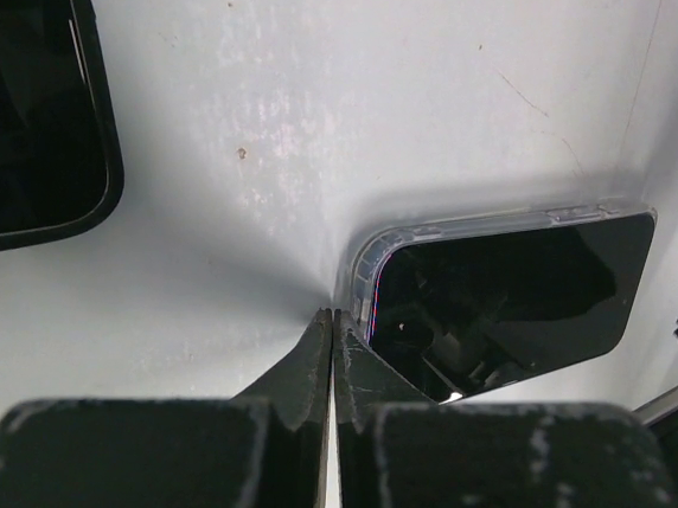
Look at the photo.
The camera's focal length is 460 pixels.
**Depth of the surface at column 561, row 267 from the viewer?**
17.5 centimetres.

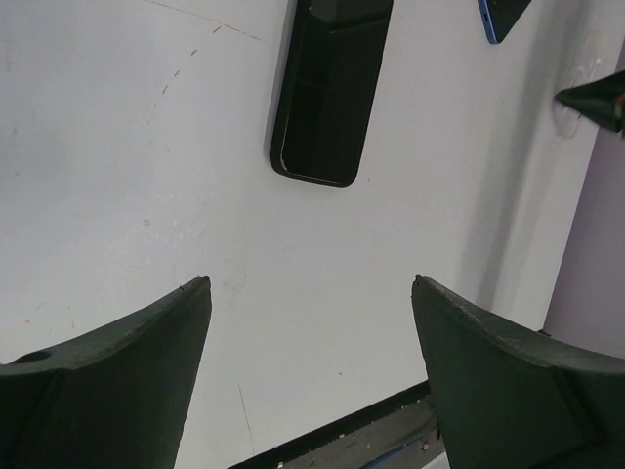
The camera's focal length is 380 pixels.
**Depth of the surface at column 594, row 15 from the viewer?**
53.7 centimetres.

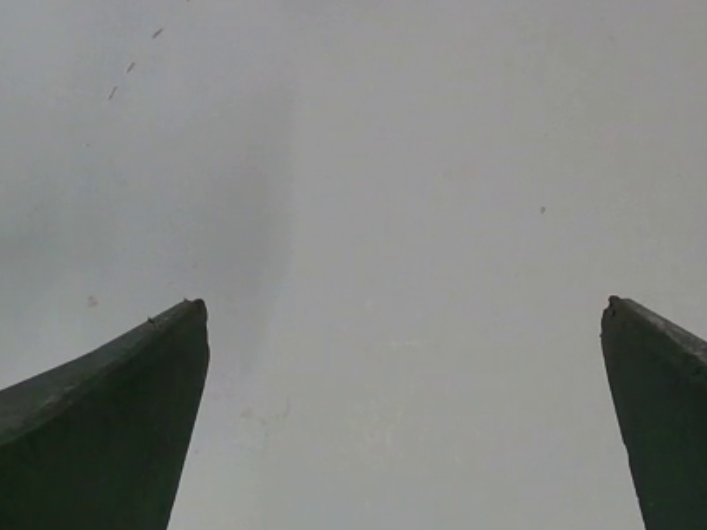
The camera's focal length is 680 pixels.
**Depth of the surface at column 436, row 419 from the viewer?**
27.8 centimetres.

